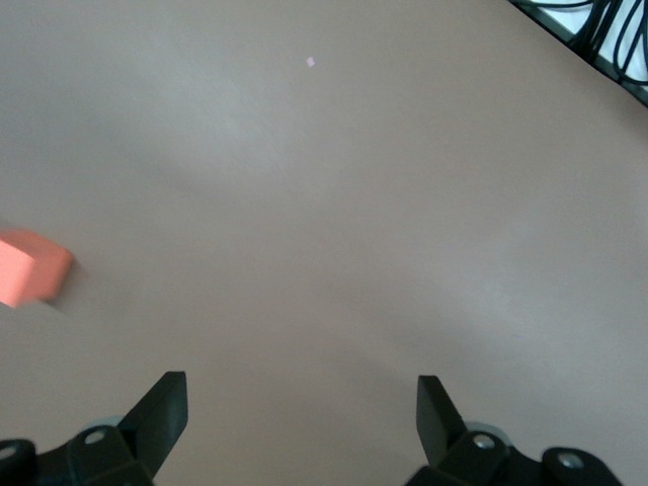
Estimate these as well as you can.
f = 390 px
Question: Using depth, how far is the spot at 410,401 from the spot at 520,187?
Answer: ~287mm

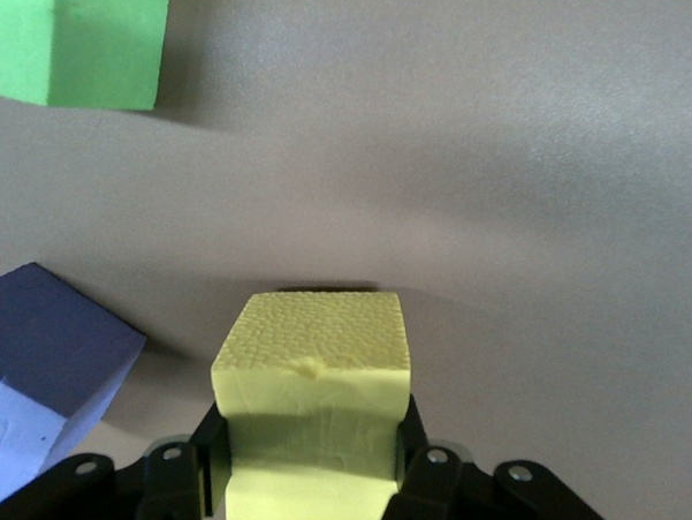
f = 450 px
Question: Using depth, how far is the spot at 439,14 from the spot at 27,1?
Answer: ~125mm

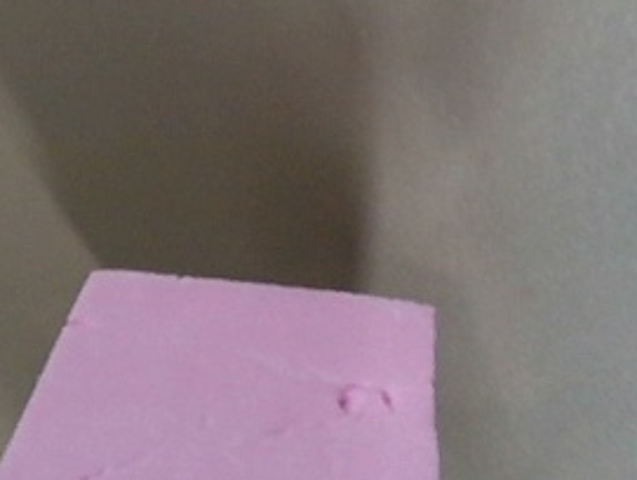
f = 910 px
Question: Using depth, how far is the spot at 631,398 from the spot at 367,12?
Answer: ~108mm

